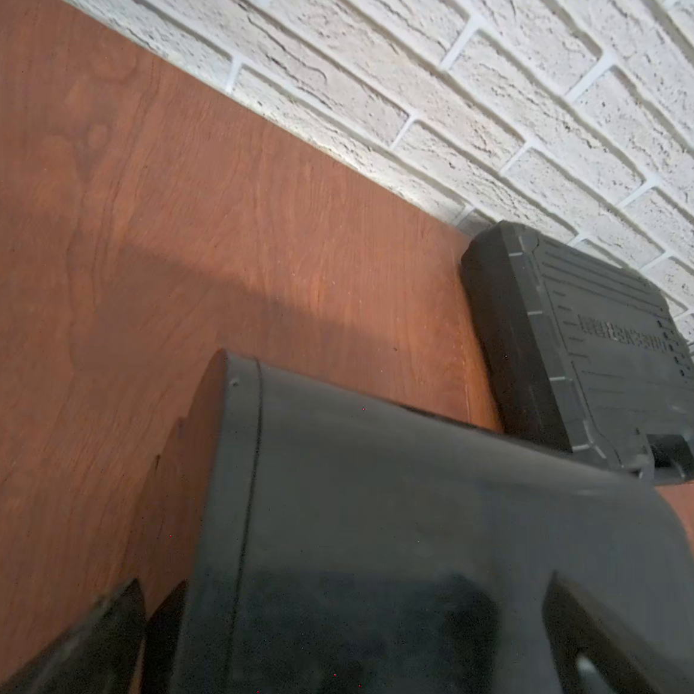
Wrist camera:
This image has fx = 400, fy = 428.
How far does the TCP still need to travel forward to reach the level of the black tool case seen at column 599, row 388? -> Approximately 27.7 cm
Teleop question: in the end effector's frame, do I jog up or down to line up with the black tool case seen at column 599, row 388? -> Down
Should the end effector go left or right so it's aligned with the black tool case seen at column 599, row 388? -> Right
